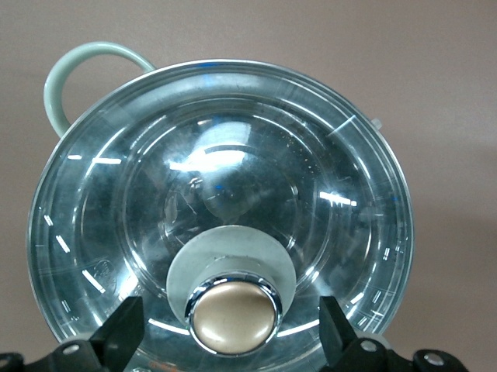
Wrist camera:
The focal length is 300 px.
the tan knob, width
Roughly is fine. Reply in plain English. In reality, the tan knob is 4 cm wide.
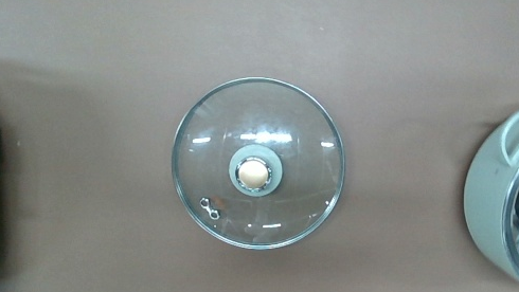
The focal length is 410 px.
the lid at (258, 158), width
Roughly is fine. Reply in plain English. In reality, the lid at (258, 158) is 24 cm wide.
